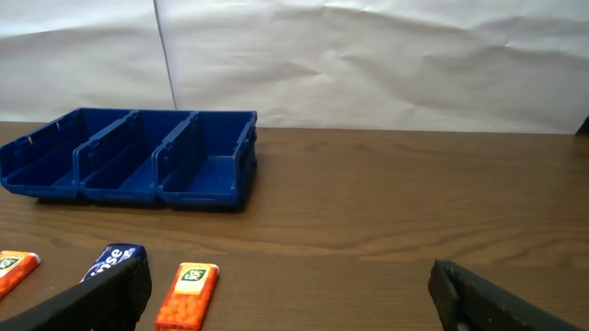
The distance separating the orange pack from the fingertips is 19 cm.
